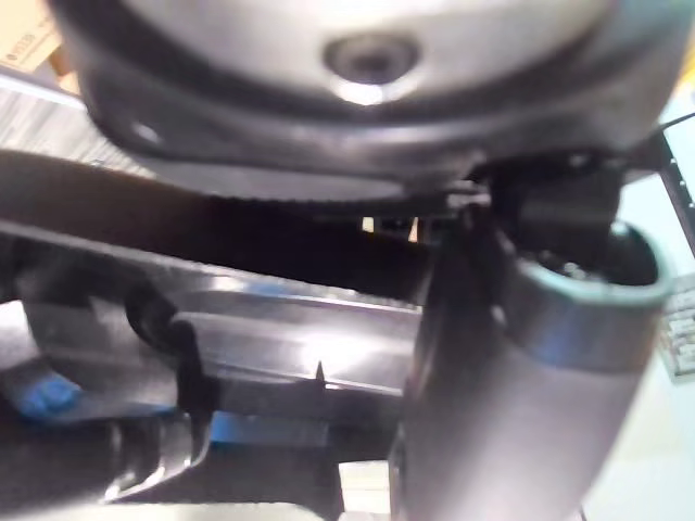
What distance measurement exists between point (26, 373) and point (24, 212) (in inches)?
3.00

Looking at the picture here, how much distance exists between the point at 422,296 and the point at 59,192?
0.295ft

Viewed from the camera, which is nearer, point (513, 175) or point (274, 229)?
point (513, 175)

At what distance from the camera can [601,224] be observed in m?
0.049

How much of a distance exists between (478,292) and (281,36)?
4.4cm

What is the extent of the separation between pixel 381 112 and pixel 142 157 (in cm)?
3.5

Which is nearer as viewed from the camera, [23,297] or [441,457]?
[441,457]

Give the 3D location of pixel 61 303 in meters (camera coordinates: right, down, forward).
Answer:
(-0.107, 0.008, 0.115)

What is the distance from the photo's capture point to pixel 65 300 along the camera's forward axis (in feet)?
0.378

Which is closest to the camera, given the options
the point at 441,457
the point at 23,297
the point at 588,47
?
the point at 588,47

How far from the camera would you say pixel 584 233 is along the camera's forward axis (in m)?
0.049

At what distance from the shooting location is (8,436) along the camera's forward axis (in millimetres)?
90

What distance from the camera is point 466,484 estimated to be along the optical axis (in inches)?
2.41

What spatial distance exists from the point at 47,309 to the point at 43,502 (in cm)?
6.3

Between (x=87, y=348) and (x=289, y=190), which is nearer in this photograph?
(x=289, y=190)

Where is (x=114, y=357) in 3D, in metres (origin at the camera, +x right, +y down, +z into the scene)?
(-0.092, 0.029, 0.121)

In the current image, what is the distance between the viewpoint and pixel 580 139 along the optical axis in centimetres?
4.6

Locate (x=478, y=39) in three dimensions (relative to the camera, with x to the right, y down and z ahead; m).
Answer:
(0.013, -0.028, 0.037)

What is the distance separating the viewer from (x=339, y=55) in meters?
0.039

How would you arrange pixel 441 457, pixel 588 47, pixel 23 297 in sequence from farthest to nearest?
1. pixel 23 297
2. pixel 441 457
3. pixel 588 47

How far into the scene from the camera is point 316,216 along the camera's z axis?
0.257ft

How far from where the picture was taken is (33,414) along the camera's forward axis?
0.111 meters
